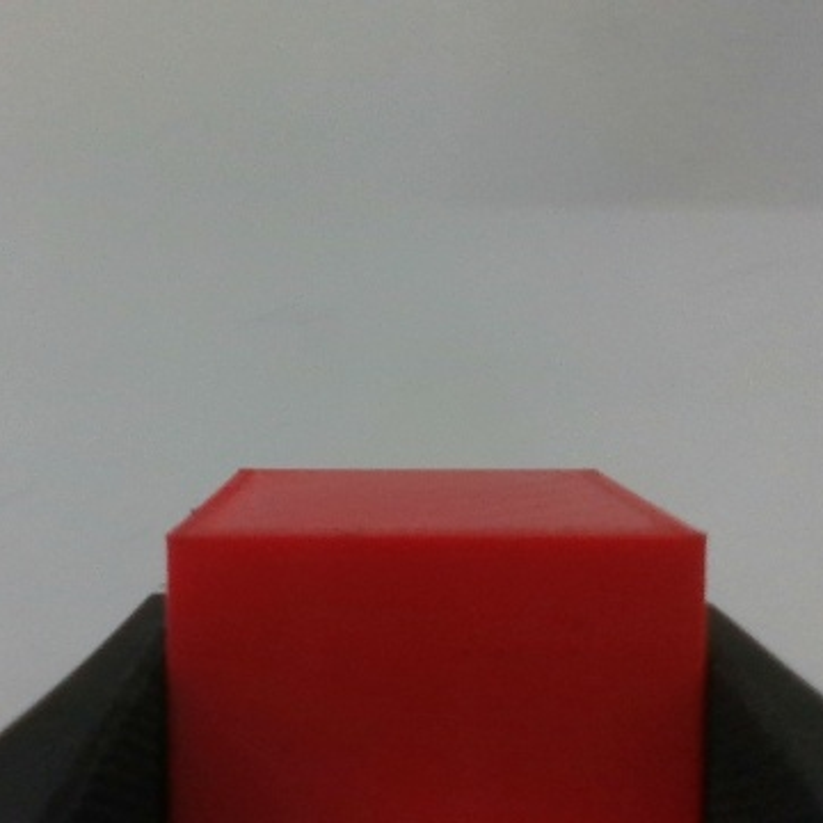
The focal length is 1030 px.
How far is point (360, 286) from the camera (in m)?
0.258
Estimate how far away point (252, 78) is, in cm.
25.9
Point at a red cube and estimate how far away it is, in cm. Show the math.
Pixel: (437, 620)
Edge pixels: (168, 646), (705, 646)
Span in the image = 705 - 168 = 537 px
Real span ≈ 5.3 cm
Depth = focal length × real span / span in the image = 1030 × 5.3 / 537 = 10.2 cm
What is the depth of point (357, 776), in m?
0.099
